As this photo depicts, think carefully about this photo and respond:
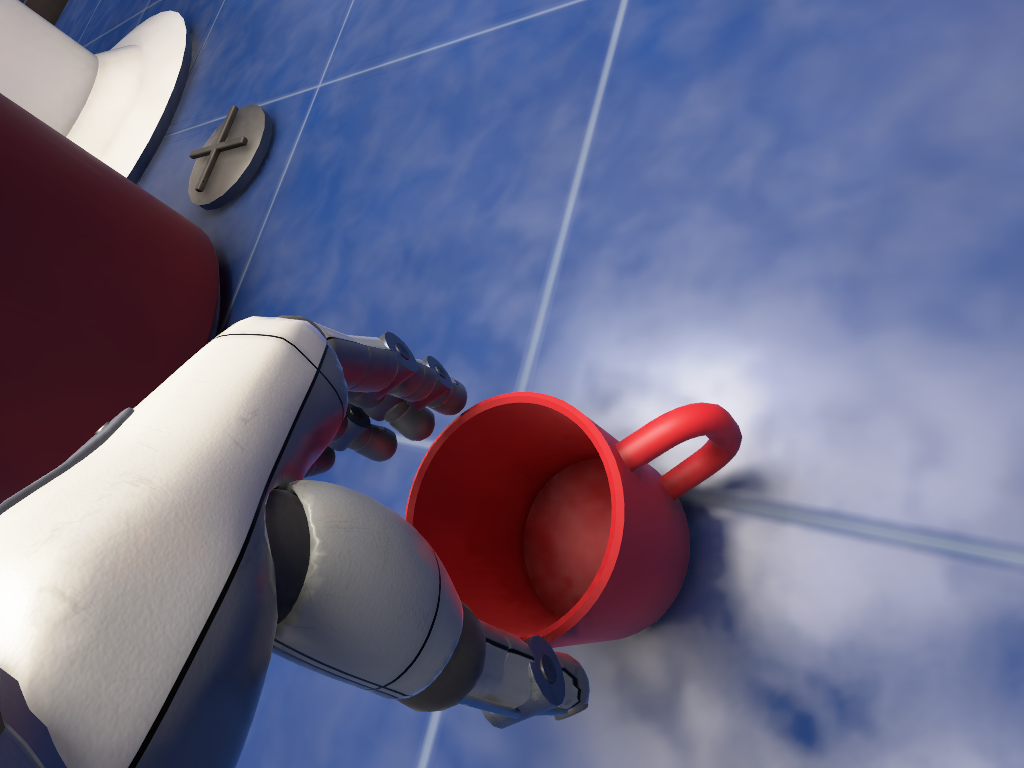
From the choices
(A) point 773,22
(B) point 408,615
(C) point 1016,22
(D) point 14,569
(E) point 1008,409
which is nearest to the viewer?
(D) point 14,569

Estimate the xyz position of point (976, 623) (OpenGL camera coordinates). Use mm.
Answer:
(151, -78, -188)

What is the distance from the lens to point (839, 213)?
256mm

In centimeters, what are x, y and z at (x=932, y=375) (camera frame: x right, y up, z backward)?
(15.8, 0.3, -21.7)

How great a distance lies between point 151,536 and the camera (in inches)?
2.83

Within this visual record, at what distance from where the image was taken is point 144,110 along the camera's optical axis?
2.407 feet

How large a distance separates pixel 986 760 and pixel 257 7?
0.92 m

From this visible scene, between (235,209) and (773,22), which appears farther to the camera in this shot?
(235,209)

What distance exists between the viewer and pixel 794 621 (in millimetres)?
214

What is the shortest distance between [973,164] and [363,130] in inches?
16.59

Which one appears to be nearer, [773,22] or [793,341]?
[793,341]

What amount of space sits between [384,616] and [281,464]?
0.03m

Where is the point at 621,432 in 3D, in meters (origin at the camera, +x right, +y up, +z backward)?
(0.052, -0.023, -0.275)

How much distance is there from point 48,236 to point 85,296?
0.138 feet

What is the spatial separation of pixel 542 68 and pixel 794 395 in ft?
0.94

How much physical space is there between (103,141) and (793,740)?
0.94 m

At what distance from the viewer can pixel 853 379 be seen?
23.1 centimetres

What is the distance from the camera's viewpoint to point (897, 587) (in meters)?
0.20

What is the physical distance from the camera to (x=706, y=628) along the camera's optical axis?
0.23 m

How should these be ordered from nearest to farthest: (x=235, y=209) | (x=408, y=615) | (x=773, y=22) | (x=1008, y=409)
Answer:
(x=408, y=615) < (x=1008, y=409) < (x=773, y=22) < (x=235, y=209)

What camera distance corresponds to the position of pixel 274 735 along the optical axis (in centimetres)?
32.2

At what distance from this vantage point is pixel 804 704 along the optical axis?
204mm

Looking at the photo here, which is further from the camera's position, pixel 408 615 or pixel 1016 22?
pixel 1016 22
